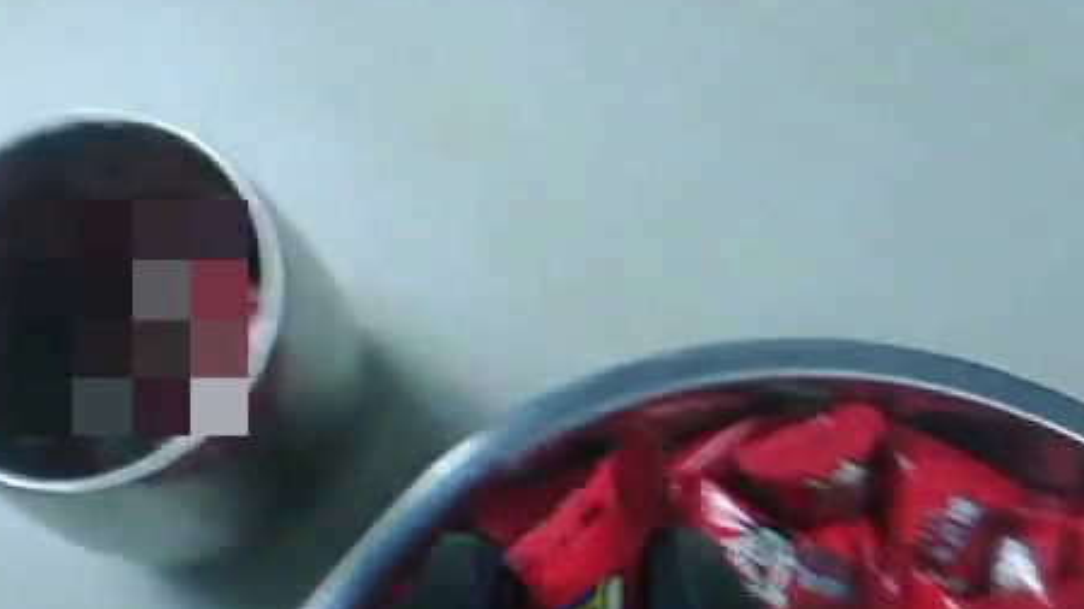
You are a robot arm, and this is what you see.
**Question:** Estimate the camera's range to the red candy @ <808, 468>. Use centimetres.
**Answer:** Somewhere near 23.2 centimetres.

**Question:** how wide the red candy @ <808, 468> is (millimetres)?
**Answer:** Just about 26 millimetres.

